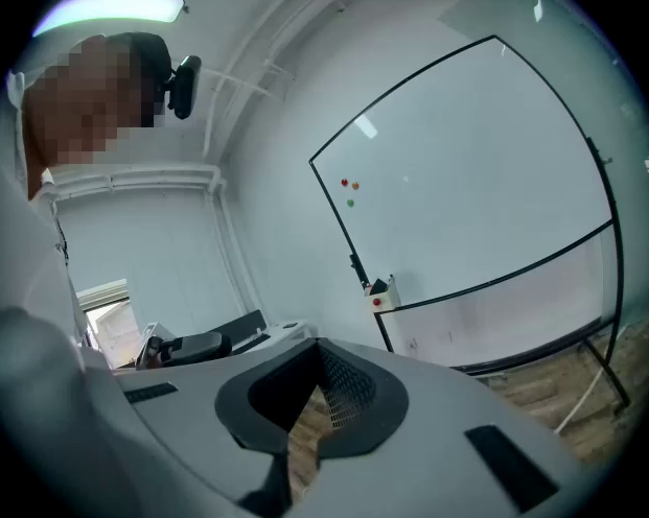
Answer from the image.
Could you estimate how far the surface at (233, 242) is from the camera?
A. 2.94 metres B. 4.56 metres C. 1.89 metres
C. 1.89 metres
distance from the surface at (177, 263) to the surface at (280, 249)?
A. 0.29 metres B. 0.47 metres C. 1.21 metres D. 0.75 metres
C. 1.21 metres
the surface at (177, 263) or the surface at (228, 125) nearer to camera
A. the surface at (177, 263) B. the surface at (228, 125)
A. the surface at (177, 263)
